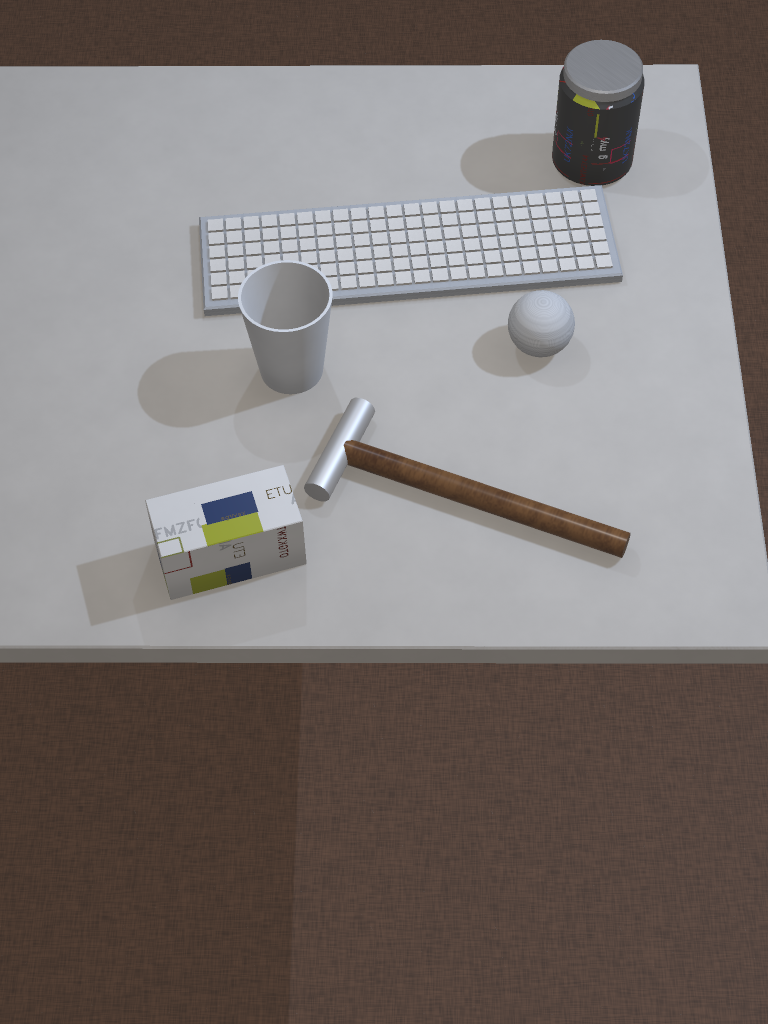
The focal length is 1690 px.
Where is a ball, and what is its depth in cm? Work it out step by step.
Pixel: (541, 323)
Opposite edges: (508, 323), (574, 323)
Apparent size = 574 - 508 = 66 px
Actual size: about 6.5 cm
Distance = focal length * actual size / apparent size = 1690 * 6.5 / 66 = 166.4 cm
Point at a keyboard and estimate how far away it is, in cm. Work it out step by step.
Pixel: (419, 246)
Opposite edges: (201, 266), (612, 233)
Apparent size = sqrt((612 - 201)^2 + (266 - 233)^2) = 412 px
Actual size: about 43.3 cm
Distance = focal length * actual size / apparent size = 1690 * 43.3 / 412 = 177.6 cm
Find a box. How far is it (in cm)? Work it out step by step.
Pixel: (227, 531)
Opposite edges: (157, 550), (299, 513)
Apparent size = sqrt((299 - 157)^2 + (550 - 513)^2) = 147 px
Actual size: about 13.0 cm
Distance = focal length * actual size / apparent size = 1690 * 13.0 / 147 = 149.5 cm
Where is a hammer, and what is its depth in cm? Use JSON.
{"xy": [448, 485], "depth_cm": 159.3}
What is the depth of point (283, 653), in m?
1.533
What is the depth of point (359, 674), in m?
2.434
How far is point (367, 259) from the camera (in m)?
1.763
